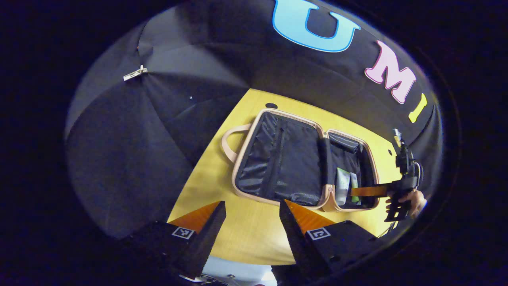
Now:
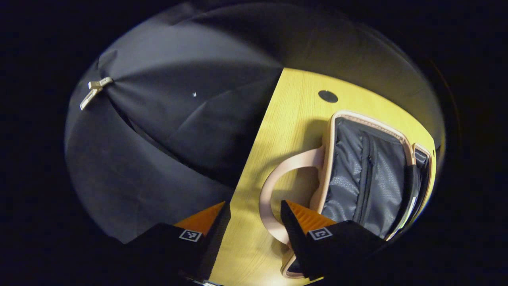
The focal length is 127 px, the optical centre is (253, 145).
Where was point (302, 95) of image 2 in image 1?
[254, 105]
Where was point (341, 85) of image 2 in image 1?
[284, 100]
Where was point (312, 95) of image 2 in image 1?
[260, 105]
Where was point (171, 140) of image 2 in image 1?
[168, 122]
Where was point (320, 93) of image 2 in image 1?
[266, 104]
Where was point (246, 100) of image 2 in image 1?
[220, 106]
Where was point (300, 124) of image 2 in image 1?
[246, 120]
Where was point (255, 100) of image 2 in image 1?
[226, 107]
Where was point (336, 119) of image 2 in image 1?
[263, 113]
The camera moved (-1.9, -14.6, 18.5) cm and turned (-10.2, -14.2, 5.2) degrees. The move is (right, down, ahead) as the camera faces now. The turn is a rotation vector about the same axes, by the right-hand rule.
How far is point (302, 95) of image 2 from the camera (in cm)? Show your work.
Match in image 1: (254, 105)
Lens distortion: too large to triangulate
Depth ≈ 28.8 cm
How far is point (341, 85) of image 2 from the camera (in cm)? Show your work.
Match in image 1: (284, 100)
Lens distortion: too large to triangulate
Depth ≈ 28.3 cm
